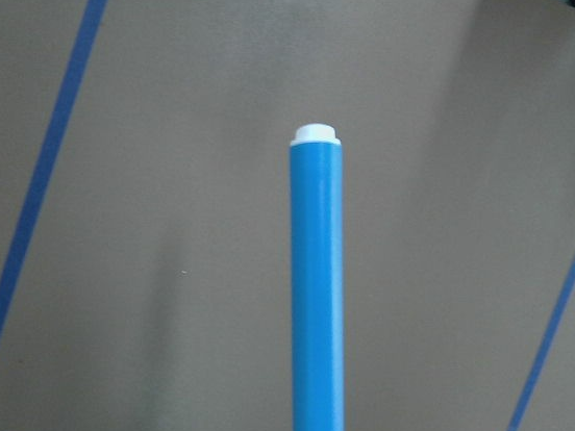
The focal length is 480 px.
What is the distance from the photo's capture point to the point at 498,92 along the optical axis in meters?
0.344

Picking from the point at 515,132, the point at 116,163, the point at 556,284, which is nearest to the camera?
the point at 116,163

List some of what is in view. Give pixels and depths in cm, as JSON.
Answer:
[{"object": "desk", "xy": [99, 238], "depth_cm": 29.7}, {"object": "blue pen", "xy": [317, 311], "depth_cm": 12.8}]

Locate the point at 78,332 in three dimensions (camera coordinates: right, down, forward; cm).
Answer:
(-13.3, 7.5, 30.2)

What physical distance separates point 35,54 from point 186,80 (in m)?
0.087

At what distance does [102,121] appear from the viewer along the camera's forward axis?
0.289 m

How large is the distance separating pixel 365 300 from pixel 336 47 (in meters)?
0.174

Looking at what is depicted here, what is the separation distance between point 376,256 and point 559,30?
20.7 centimetres

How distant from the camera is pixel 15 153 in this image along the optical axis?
28.0 centimetres

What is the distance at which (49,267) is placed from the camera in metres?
0.293

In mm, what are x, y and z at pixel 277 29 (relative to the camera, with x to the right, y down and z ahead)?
(-6, -117, 305)

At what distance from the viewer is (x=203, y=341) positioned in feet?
1.053

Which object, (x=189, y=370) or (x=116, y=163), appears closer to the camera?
(x=116, y=163)

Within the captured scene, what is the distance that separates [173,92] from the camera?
0.971ft

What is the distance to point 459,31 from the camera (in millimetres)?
332

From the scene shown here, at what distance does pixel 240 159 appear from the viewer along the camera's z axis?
0.310 m

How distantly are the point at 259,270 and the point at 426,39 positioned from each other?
0.628 ft

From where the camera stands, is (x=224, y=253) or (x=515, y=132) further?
(x=515, y=132)
